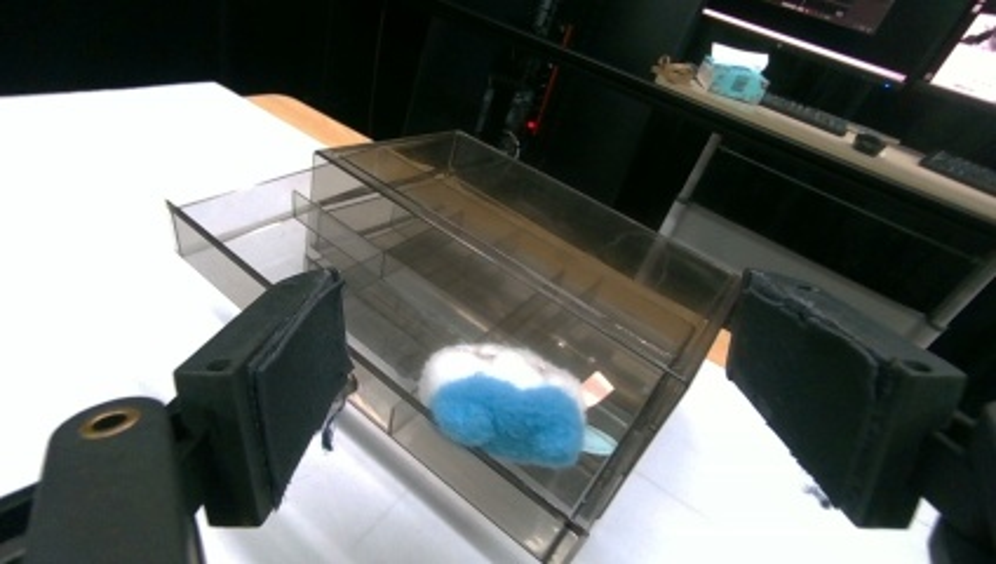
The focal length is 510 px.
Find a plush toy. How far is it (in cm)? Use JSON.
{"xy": [503, 400], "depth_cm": 17.0}
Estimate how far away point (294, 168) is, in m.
0.480
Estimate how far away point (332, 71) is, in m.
1.542
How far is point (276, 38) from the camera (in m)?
1.432
